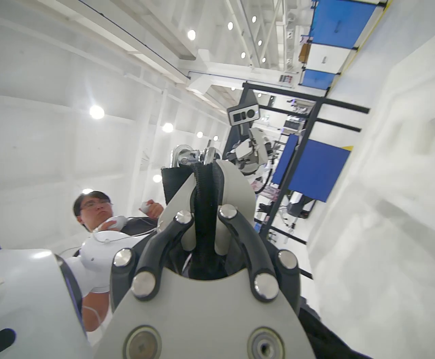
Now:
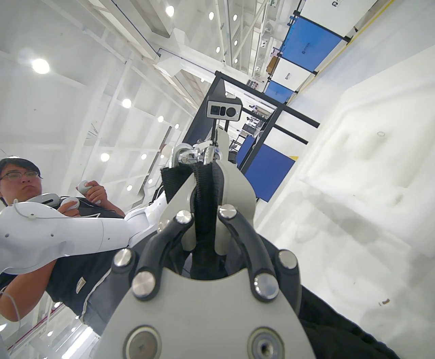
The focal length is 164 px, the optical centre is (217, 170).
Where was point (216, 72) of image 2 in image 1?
[243, 83]
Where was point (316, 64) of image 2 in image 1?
[354, 39]
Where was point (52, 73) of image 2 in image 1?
[106, 116]
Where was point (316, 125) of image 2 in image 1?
[366, 111]
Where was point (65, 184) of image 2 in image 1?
[129, 206]
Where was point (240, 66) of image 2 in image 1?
[270, 64]
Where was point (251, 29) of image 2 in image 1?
[273, 24]
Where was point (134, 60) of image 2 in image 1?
[168, 88]
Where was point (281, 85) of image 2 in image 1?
[318, 71]
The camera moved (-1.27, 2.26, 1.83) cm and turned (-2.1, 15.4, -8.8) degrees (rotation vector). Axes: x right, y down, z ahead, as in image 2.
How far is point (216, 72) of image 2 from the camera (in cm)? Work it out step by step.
In image 1: (243, 83)
Lens distortion: small
Corrected for the turn = (243, 83) rotated by (2.1, -15.4, 8.8) degrees = (212, 78)
Disparity in y = 78 − 72 = 6 px, too small to triangulate
Depth ≈ 72.4 cm
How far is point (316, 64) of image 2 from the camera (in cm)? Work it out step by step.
In image 1: (354, 39)
Lens distortion: too large to triangulate
Depth ≈ 308.6 cm
